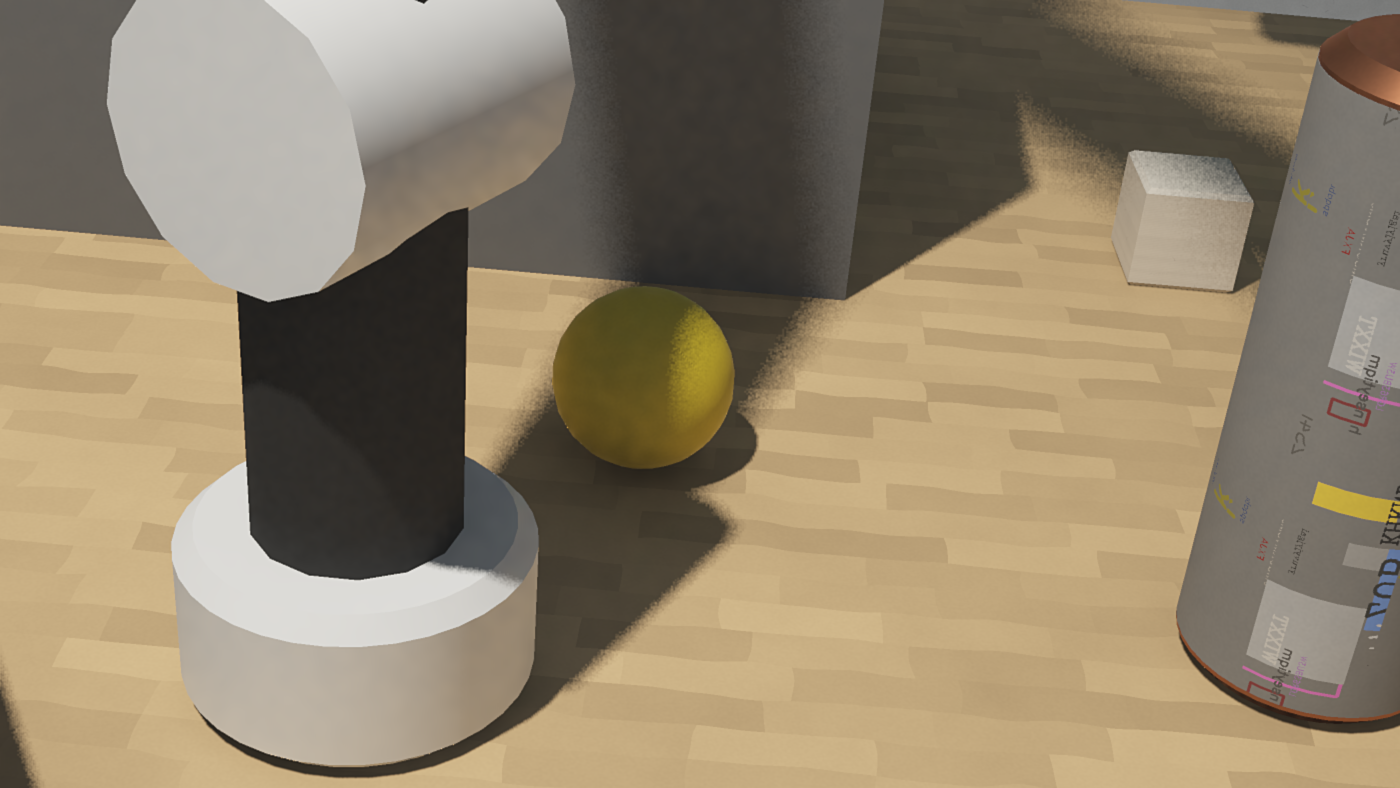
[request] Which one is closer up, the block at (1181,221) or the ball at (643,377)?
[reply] ball
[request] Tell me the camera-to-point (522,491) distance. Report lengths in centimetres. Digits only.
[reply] 42.2
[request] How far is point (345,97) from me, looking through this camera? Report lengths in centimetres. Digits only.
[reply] 26.7
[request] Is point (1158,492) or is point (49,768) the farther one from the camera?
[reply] point (1158,492)
